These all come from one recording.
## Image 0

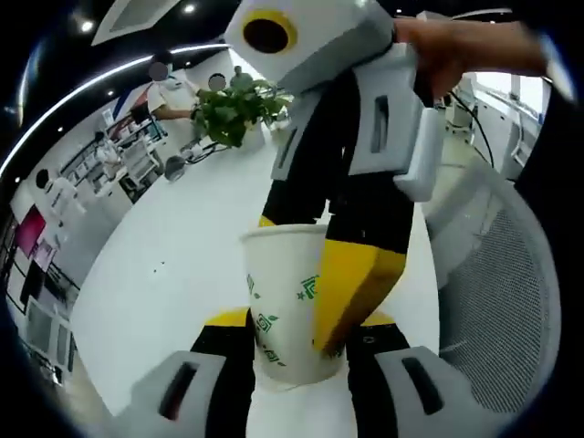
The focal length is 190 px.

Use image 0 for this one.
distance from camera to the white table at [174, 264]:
39.9 centimetres
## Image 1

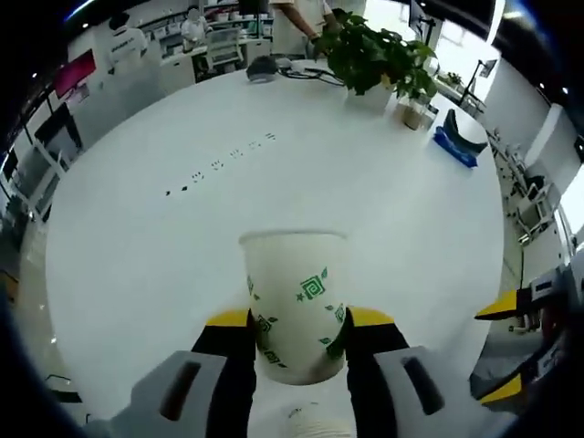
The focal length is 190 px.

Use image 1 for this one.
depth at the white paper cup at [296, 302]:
8.0 centimetres
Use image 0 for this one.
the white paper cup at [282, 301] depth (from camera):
8.3 centimetres
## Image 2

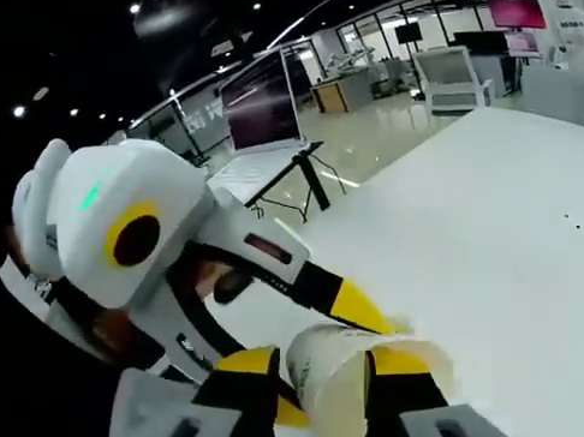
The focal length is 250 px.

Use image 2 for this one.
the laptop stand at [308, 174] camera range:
77.4 centimetres
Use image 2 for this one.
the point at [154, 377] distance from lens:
26.4 centimetres
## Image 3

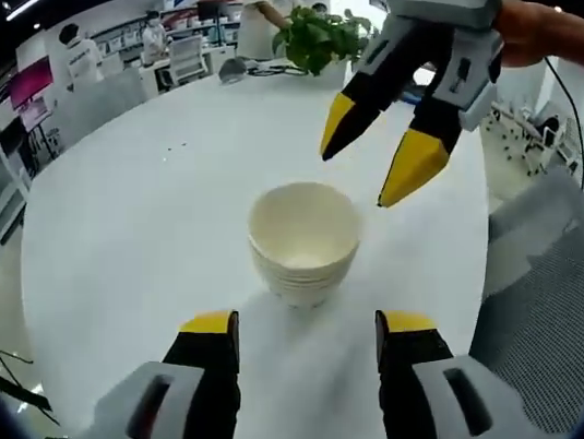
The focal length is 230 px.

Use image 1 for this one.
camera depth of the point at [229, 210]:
28.3 centimetres
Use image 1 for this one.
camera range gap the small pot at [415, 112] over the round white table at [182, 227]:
18.9 centimetres
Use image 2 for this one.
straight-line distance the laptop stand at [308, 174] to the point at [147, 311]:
69.8 centimetres
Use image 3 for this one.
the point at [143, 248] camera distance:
27.8 centimetres
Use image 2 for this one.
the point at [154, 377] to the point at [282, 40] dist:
655.9 centimetres
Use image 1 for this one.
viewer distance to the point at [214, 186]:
30.5 centimetres
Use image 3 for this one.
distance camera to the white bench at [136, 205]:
33.5 centimetres
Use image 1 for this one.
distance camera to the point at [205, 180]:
31.3 centimetres
